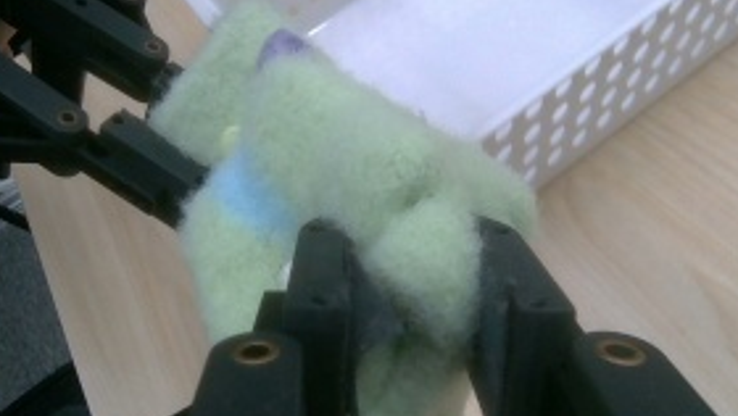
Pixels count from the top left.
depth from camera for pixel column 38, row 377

41.5 inches

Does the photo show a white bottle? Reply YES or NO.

NO

